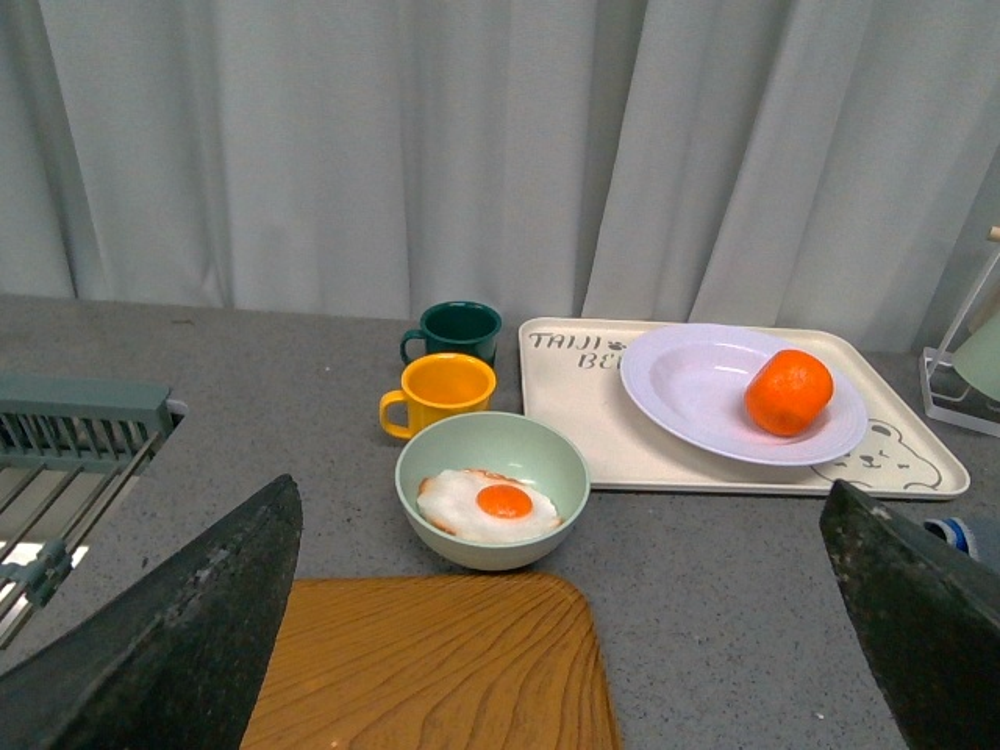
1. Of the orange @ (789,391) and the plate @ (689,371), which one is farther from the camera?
The plate.
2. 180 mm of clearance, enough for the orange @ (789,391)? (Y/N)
Y.
